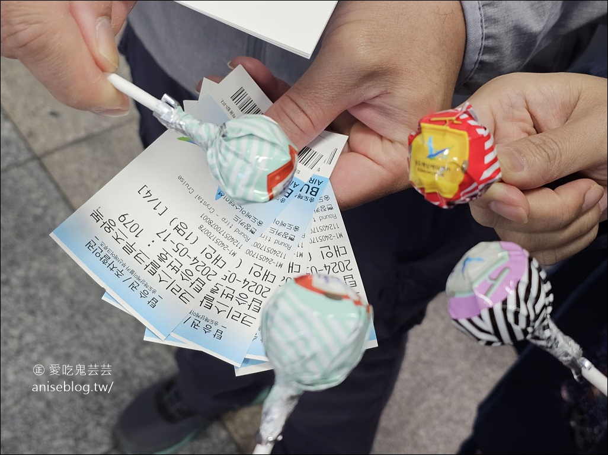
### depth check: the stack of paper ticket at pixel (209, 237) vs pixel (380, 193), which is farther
pixel (380, 193)

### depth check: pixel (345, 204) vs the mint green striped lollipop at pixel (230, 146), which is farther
pixel (345, 204)

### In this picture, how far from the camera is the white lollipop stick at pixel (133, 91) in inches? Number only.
10.0

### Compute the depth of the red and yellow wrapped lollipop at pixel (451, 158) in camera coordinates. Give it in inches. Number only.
9.2

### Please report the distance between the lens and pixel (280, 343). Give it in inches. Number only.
8.9

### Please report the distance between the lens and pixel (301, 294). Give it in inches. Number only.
9.0

